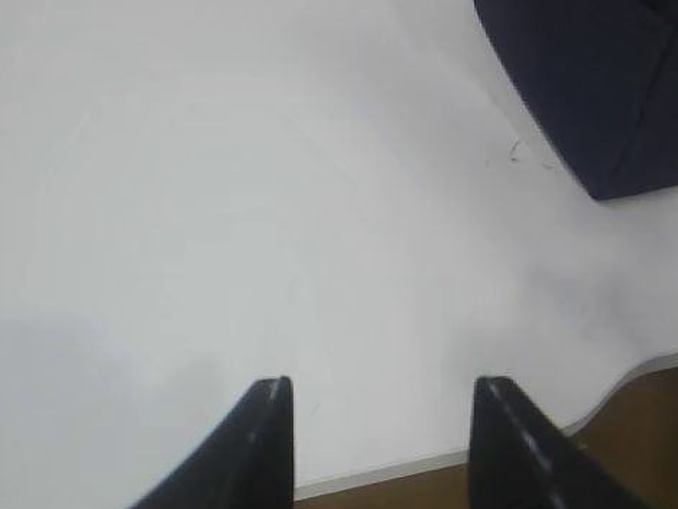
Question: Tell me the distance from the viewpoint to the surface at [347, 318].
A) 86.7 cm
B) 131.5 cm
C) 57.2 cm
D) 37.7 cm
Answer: D

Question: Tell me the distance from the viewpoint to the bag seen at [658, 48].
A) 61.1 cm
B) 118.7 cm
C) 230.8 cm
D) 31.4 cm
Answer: D

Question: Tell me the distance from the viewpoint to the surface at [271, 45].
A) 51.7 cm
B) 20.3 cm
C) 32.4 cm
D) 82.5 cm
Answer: A

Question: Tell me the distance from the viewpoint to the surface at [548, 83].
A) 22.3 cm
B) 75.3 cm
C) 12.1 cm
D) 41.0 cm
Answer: D

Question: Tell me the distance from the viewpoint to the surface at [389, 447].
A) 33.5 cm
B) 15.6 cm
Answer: A

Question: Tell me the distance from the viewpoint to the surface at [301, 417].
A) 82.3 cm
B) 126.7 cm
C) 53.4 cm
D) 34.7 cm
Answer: D

